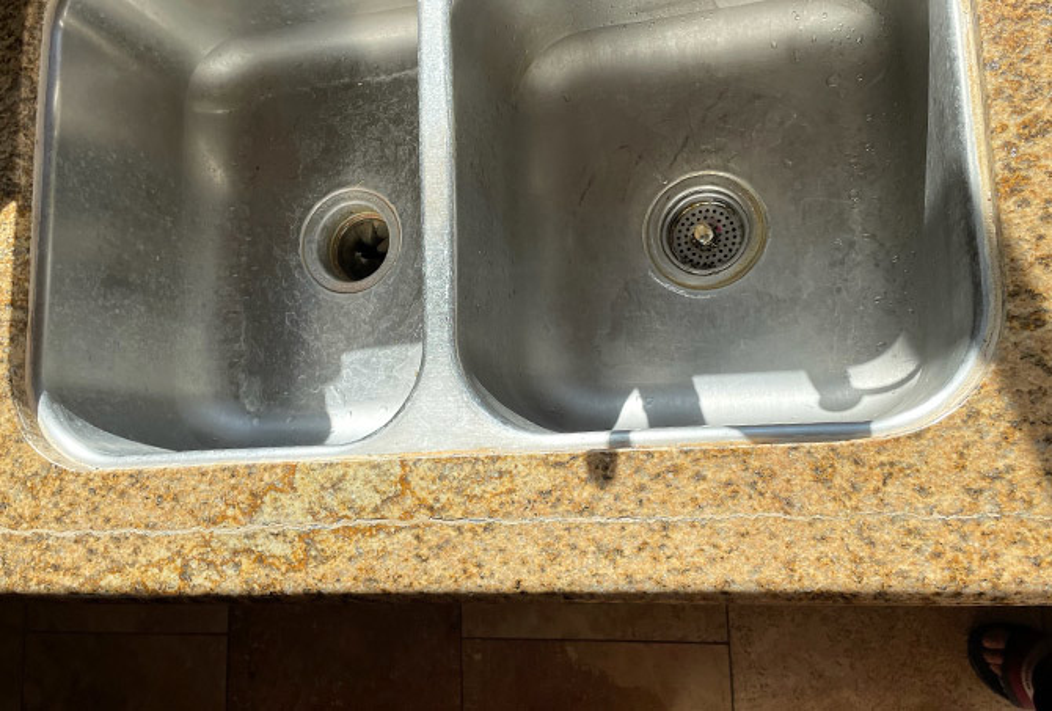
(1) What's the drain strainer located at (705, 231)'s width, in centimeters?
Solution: 11.1
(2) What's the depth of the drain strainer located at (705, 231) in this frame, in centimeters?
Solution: 106.5
